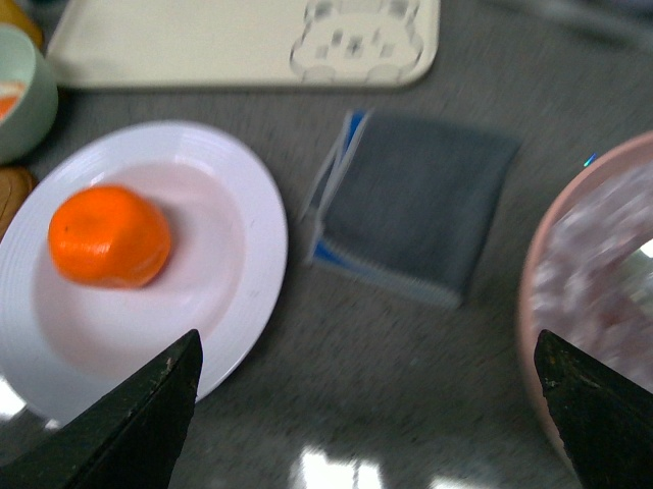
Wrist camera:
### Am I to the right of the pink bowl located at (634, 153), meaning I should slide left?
nope

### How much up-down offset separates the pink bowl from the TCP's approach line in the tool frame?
up 15 millimeters

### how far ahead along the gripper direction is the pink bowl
109 millimeters

